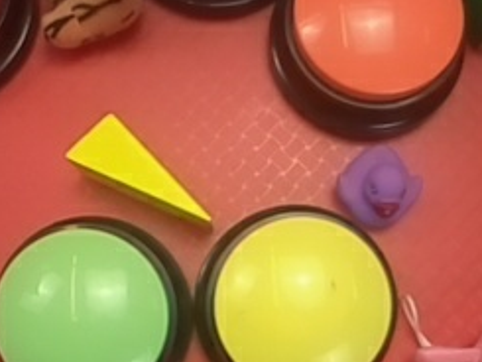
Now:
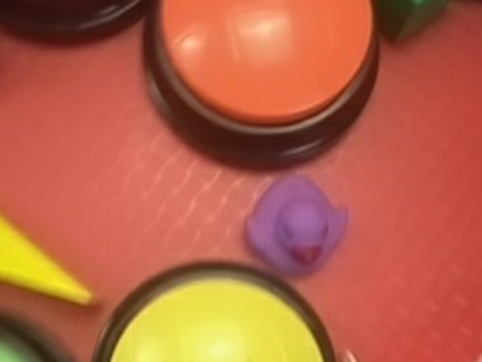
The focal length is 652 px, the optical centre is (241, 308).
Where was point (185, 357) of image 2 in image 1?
[280, 275]
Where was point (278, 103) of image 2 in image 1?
[376, 84]
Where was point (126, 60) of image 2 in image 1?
[254, 36]
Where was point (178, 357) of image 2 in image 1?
[274, 274]
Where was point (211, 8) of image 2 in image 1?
[333, 2]
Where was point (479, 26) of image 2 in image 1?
out of view
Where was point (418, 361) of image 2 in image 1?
[463, 313]
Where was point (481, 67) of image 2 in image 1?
out of view
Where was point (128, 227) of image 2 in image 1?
[239, 173]
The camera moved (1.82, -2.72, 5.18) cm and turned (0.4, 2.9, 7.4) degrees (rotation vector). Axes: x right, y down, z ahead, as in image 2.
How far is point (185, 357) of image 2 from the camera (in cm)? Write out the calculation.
Match in image 1: (280, 275)
Lens distortion: small
Without the rotation = (280, 275) rotated by (-0.4, -2.9, -7.4) degrees = (243, 277)
Parallax in y = 277 − 357 = -80 px
Pixels from centre = 277 − 308 = -31 px
Depth = (focal length × move down − pixels from centre × move ahead) ÷ parallax = (652 × (-2.72) − (-31) × 5.18) ÷ (-80) = (-1773.44 − (-160.58)) ÷ (-80) = -1612.86 ÷ (-80) = 20.2 cm
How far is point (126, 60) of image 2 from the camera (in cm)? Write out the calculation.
Match in image 1: (254, 36)
Lens distortion: small
Without the rotation = (254, 36) rotated by (-0.4, -2.9, -7.4) degrees = (186, 44)
Parallax in x = 186 − 126 = 60 px
Pixels from centre = 186 − 241 = -55 px
Depth = (focal length × move right − pixels from centre × move ahead) ÷ parallax = (652 × 1.82 − (-55) × 5.18) ÷ 60 = (1186.64 − (-284.9)) ÷ 60 = 1471.54 ÷ 60 = 24.5 cm
